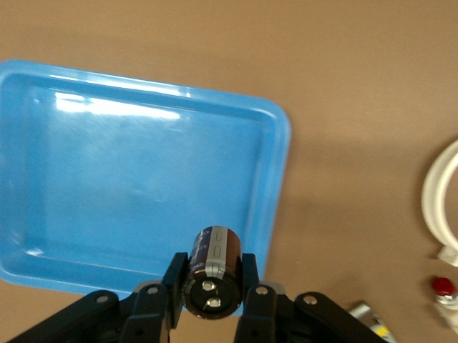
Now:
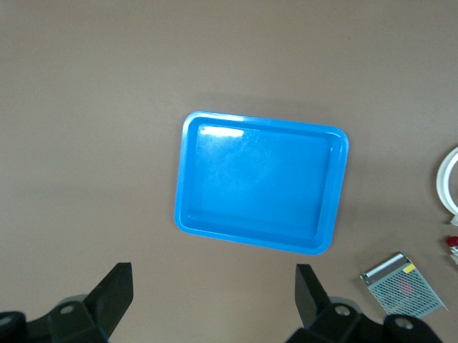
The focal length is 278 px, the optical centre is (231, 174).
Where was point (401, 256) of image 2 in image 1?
[367, 309]
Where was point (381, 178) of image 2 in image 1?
[340, 187]
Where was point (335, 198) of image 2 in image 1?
[267, 222]
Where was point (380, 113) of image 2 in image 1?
[342, 78]
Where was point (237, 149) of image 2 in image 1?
[102, 136]
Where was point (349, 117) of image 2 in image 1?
[292, 84]
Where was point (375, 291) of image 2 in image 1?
out of view
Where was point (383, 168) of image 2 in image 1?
[344, 171]
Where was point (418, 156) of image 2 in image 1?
[398, 152]
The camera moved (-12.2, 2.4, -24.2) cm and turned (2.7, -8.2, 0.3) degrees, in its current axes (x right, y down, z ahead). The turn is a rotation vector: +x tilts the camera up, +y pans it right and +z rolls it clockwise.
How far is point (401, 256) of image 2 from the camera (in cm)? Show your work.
Same point in image 1: (367, 309)
Lens distortion: small
Corrected for the turn = (367, 309) rotated by (-2.7, 8.2, -0.3) degrees = (426, 338)
Disparity in y = 338 - 256 = 82 px
Pixels from centre = 338 - 174 = 164 px
Depth = (focal length * move down - pixels from centre * move ahead) / disparity = (278 * 2.4 - 164 * (-24.2)) / 82 = (667.2 - (-3968.8)) / 82 = 4636 / 82 = 56.5 cm
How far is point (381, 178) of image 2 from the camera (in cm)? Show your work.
Same point in image 1: (340, 187)
Lens distortion: small
Corrected for the turn = (340, 187) rotated by (-2.7, 8.2, -0.3) degrees = (390, 201)
Disparity in y = 201 - 178 = 23 px
Pixels from centre = 201 - 174 = 27 px
Depth = (focal length * move down - pixels from centre * move ahead) / disparity = (278 * 2.4 - 27 * (-24.2)) / 23 = (667.2 - (-653.4)) / 23 = 1320.6 / 23 = 57.4 cm
